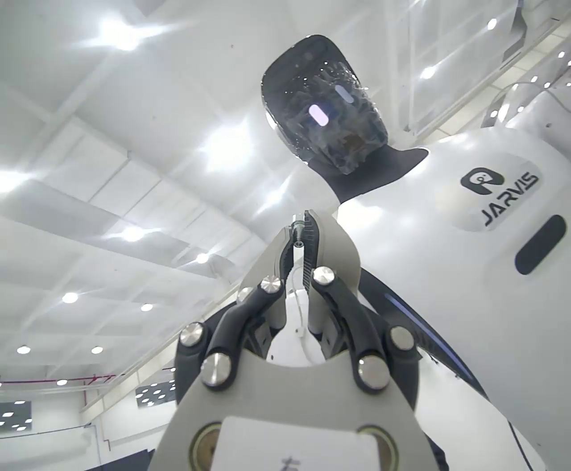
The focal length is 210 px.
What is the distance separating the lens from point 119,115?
303.9 cm

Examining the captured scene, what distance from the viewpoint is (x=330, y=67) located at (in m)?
0.320

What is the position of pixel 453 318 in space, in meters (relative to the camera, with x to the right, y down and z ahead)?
(0.152, 0.091, 0.198)

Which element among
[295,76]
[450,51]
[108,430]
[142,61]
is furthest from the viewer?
[108,430]

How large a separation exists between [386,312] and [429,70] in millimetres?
5459

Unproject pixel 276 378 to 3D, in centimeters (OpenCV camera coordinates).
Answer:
(-0.5, 4.3, 5.7)

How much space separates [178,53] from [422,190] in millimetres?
3860

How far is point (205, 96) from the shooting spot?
3236 mm

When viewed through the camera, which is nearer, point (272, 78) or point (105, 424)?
point (272, 78)

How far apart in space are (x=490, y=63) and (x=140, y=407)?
1248.1 centimetres

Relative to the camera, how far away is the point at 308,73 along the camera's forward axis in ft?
1.047

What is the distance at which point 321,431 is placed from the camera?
0.047m

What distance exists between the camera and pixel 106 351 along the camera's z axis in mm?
5820

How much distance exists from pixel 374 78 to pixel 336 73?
4.547 meters

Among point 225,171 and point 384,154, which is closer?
point 384,154

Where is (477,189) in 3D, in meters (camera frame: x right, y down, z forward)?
(0.175, -0.031, 0.200)

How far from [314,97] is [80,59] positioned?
4232 mm

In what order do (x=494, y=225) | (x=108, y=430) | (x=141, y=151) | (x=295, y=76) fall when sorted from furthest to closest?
(x=108, y=430) → (x=141, y=151) → (x=295, y=76) → (x=494, y=225)

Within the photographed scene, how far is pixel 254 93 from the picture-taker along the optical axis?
3.406 metres

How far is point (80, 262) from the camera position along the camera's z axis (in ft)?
12.540

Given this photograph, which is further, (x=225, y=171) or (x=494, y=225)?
(x=225, y=171)

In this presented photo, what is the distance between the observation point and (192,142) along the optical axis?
11.833 feet

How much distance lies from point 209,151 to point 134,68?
151.7 centimetres
